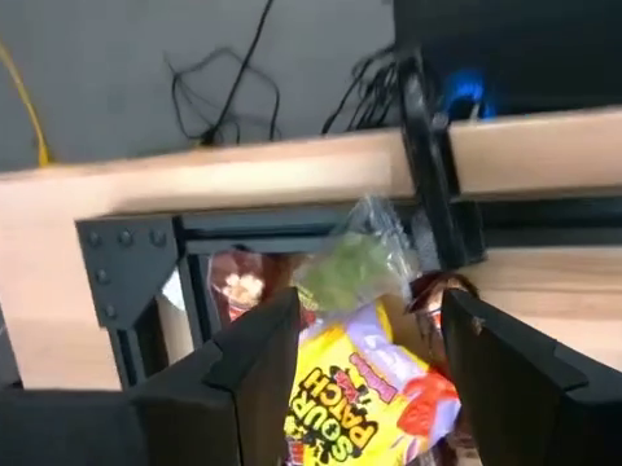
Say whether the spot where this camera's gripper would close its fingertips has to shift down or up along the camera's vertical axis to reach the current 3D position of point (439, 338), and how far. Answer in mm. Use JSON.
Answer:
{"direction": "down", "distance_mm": 23}

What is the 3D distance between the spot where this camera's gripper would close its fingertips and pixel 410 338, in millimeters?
74

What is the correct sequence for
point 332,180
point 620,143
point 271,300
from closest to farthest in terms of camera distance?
point 271,300 → point 620,143 → point 332,180

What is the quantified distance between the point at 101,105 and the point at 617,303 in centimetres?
133.0

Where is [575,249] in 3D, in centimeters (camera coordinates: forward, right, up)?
(15.7, 10.4, -0.6)

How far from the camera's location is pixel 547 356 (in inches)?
2.61

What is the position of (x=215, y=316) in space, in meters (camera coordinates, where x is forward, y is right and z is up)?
(0.203, -0.045, -0.040)

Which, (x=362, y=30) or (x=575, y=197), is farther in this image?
(x=362, y=30)

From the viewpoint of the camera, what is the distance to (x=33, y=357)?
0.920 feet

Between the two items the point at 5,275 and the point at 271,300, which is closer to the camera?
the point at 271,300

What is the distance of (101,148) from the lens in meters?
1.246

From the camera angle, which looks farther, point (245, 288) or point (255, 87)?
point (255, 87)

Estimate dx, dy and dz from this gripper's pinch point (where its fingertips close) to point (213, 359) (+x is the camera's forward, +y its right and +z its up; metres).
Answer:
(-0.041, -0.033, 0.000)

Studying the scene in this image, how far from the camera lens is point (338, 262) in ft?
0.559

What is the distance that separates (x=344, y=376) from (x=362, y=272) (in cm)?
4.5

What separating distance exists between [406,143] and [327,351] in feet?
0.302

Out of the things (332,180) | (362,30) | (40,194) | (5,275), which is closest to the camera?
(332,180)

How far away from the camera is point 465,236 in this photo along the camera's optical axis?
5.88 inches

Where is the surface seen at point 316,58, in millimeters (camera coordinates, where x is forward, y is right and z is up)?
(945, 14, 392)

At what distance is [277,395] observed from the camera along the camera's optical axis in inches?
3.18

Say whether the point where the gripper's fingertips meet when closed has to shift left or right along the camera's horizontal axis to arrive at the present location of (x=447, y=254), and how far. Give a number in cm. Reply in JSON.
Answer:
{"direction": "right", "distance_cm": 3.3}

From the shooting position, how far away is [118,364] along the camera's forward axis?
9.35 inches

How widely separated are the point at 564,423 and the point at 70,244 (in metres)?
0.253

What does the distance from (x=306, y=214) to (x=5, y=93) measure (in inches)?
61.84

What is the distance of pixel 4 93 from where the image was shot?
1359 millimetres

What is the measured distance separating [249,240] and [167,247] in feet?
0.138

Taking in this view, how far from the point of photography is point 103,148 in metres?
1.244
